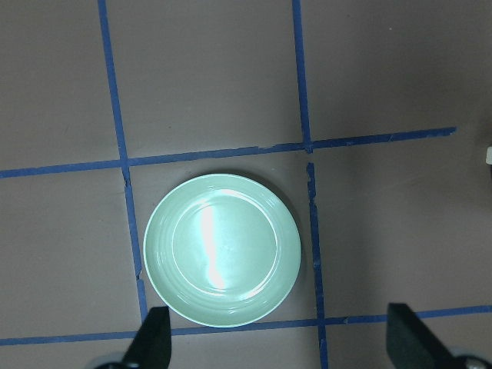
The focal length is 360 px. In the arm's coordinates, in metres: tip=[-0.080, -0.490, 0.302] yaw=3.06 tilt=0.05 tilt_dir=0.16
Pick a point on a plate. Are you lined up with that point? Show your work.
Plate: pixel (224, 250)
Where the gripper would land: (268, 202)
Offset right in the image ≈ -0.060 m
Offset up in the image ≈ -0.066 m
Image right, in the arm's axes = (cos(yaw), sin(yaw)) = (cos(3.06), sin(3.06)) = (-0.997, 0.082)
Image up, in the arm's axes = (-sin(yaw), cos(yaw)) = (-0.082, -0.997)
Move = offset right * image right + offset up * image up = -0.060 * (-0.997, 0.082) + (-0.066) * (-0.082, -0.997) = (0.065, 0.061) m
Goal = tip + move = (-0.080, -0.490) + (0.065, 0.061) = (-0.015, -0.429) m
Distance to move = sqrt(0.065^2 + 0.061^2) = 0.089 m
Lined up (within 0.02 m)? 0.089 >= 0.02, so no
